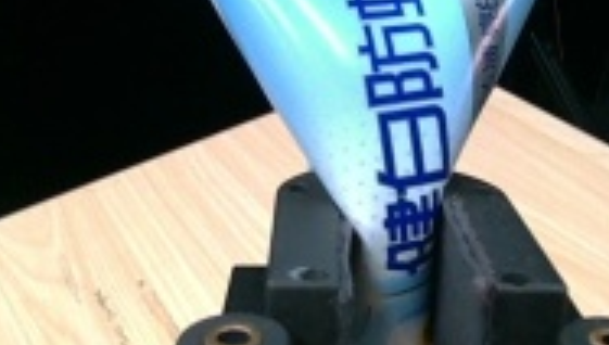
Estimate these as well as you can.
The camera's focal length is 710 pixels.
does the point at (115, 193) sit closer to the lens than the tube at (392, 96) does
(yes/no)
no
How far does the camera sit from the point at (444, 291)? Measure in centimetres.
9.0 centimetres
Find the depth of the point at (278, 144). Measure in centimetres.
51.9 centimetres
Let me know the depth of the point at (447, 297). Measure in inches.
3.5 inches
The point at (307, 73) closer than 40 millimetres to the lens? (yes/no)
no
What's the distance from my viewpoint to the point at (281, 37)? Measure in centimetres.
9.1 centimetres
